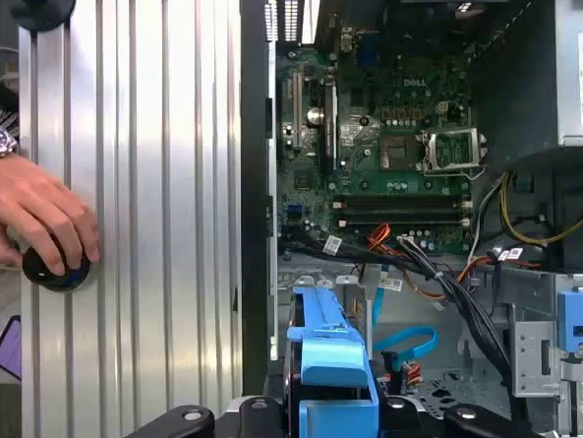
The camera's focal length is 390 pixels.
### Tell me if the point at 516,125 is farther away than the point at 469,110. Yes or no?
No.

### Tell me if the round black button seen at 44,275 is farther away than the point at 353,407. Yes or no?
Yes.

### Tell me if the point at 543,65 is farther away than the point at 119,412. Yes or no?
No.

